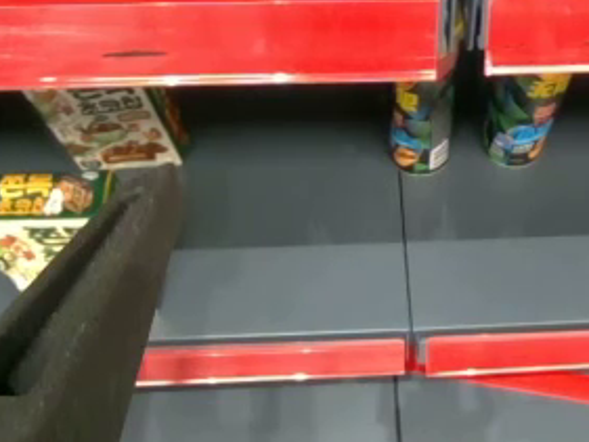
- Relative to the camera, is the spot at column 22, row 348 nearer than the spot at column 38, row 147? True or false?
= true
- What depth does the camera see the spot at column 334, row 403 at (cm)? Number only.
= 93.5
- What's the distance to the spot at column 537, row 405 from the camera position (cm)? Number only.
= 88.9
- If I'm looking through this camera, how far away is the spot at column 187, row 250 (cm)? Number only.
= 65.5
- nearer the camera? the spot at column 254, row 390 or the spot at column 51, row 153
= spot at column 51, row 153
- Give me the direct distance from the spot at column 51, row 153 to the spot at column 38, row 147. Report lengths in cm. Number only.
= 1.7
